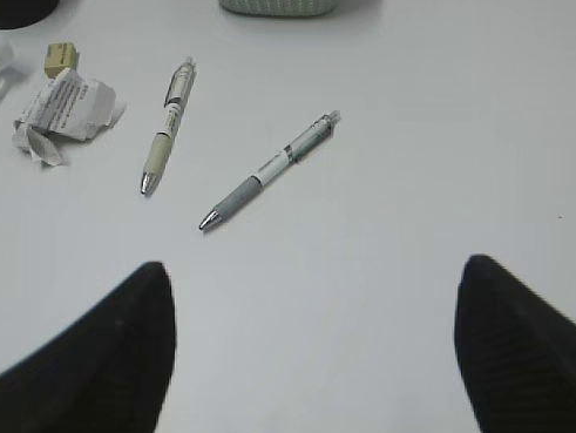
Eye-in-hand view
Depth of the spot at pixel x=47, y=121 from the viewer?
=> 43.0 cm
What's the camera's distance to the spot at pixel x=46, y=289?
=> 38.1 cm
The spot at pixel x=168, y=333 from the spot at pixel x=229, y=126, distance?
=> 34.8 cm
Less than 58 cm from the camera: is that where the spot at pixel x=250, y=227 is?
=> yes
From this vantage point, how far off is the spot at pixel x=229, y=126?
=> 45.2 cm
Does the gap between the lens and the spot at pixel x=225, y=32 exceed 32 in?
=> no
